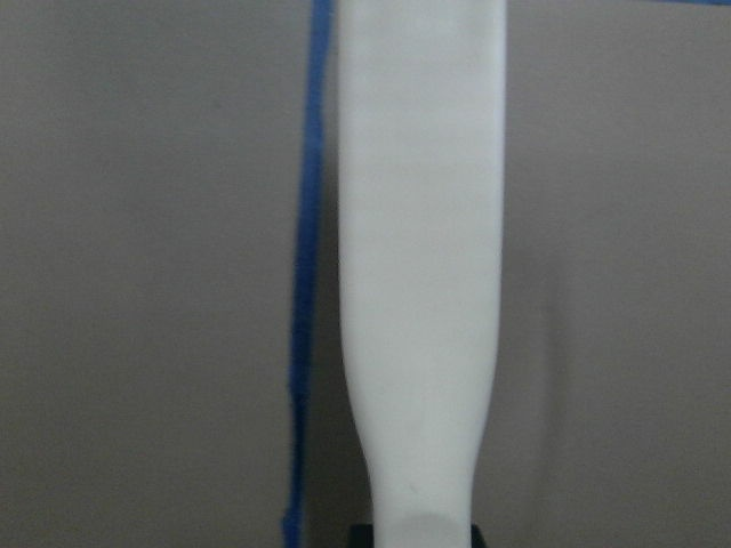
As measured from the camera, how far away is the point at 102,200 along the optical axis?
0.247 metres

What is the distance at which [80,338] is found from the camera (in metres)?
0.247

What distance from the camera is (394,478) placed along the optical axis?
0.122m

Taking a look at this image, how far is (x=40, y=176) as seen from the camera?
0.246m

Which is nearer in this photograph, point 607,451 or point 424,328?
point 424,328

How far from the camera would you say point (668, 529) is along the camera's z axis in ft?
0.846

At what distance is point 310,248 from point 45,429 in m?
0.150

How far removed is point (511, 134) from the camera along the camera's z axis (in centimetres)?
25.3

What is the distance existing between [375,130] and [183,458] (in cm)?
20.0

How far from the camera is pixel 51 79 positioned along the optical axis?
0.245 meters

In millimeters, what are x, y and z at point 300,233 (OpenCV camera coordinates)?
(-31, -18, 250)

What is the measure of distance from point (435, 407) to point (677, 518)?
0.705 ft

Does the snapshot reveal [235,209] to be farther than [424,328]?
Yes

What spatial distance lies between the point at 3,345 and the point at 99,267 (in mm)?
58

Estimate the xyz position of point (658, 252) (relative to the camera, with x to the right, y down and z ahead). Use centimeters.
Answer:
(14.2, -0.9, 25.7)

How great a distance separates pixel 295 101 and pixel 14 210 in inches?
5.53

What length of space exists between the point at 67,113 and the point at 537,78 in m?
0.222

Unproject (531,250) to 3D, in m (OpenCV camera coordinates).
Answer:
(0.079, -0.010, 0.254)

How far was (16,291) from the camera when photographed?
24.6cm

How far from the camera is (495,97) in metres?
0.116
